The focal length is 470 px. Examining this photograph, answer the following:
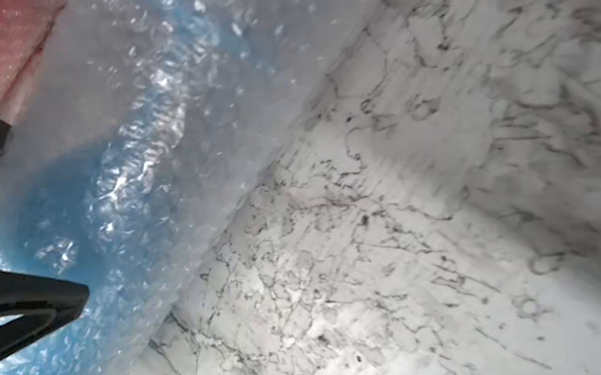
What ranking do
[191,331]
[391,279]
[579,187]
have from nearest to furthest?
[579,187] → [391,279] → [191,331]

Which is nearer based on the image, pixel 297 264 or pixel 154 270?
pixel 154 270

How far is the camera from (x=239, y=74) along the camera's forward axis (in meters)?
0.157

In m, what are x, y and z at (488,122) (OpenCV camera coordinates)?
(0.056, -0.019, 0.174)

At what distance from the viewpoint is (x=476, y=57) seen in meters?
0.176

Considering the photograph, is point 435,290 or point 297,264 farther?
point 297,264

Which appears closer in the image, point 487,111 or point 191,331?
point 487,111

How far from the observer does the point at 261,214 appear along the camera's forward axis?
0.681ft

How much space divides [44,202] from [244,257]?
9.1 centimetres

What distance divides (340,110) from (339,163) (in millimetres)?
19

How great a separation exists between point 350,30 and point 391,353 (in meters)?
0.109

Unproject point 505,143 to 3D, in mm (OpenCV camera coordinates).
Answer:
(60, -12, 173)

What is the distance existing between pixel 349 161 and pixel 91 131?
0.098m

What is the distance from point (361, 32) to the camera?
0.187m

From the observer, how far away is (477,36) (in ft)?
0.578

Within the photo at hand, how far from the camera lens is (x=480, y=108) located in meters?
0.175

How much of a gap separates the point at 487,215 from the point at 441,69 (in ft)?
0.157

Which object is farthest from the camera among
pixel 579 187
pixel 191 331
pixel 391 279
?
pixel 191 331

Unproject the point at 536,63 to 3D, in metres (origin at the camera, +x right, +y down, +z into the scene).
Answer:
(0.067, -0.034, 0.170)

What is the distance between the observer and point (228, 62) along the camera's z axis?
15.4 cm

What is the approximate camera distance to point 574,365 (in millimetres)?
165

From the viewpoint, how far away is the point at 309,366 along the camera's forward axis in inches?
7.79

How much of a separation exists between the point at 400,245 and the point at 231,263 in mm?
73
